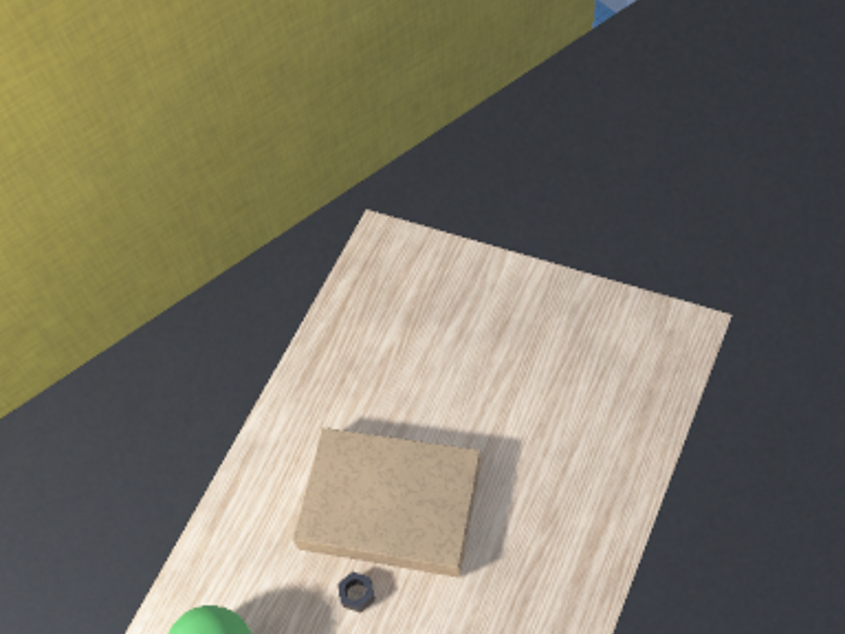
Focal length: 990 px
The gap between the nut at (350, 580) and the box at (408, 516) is 1.4 centimetres.
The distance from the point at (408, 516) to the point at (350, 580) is 6.6 centimetres.
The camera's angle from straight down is 34°.
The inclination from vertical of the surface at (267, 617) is 90°.
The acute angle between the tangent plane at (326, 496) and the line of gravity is 90°.
